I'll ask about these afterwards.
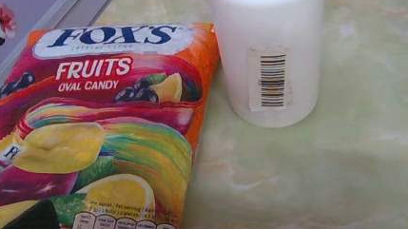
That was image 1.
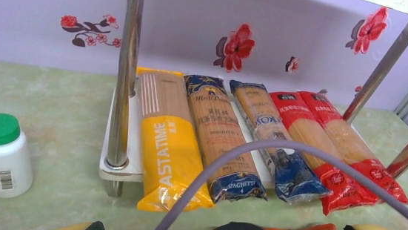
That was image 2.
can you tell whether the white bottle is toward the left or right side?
left

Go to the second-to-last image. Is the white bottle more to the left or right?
right

